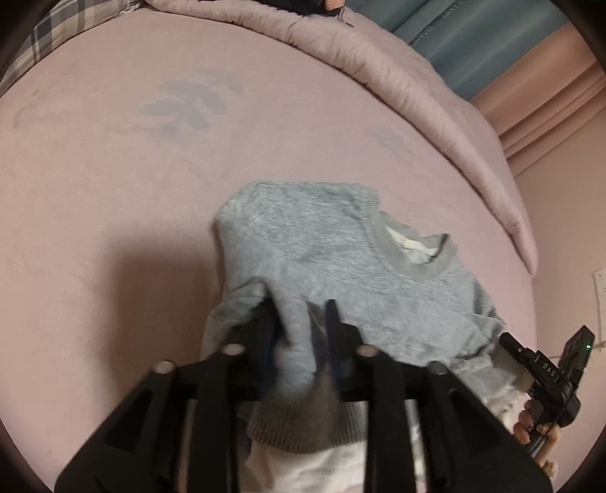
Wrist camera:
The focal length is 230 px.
How far away from the viewer does the rolled pink duvet at column 416, row 95 sit? In cm, please. Roughly is fine. Digits only. 34
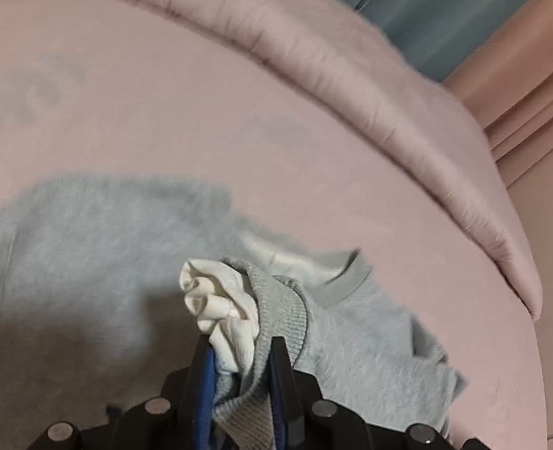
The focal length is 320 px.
How far away from the viewer does the rolled pink duvet at column 350, row 79 sit? In cm, please. Roughly is fine. Digits only. 45
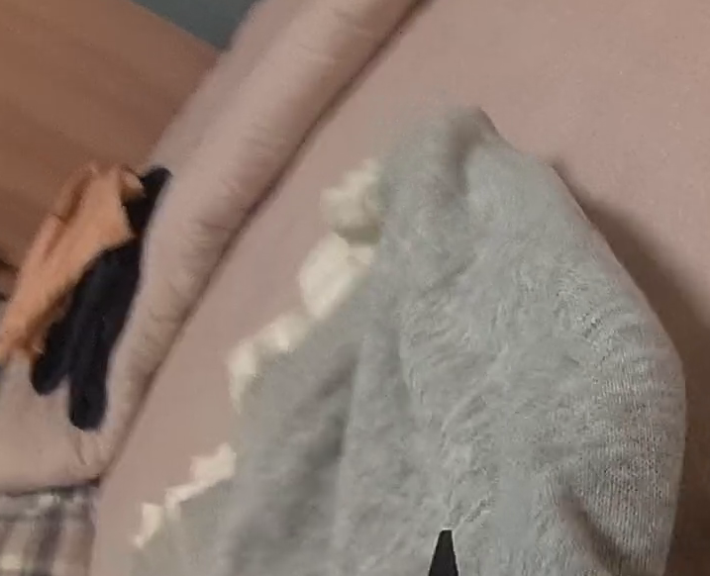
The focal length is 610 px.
How far away from the viewer does point column 614, row 403 sit? In cm, please. Roughly is fine. Digits only. 9
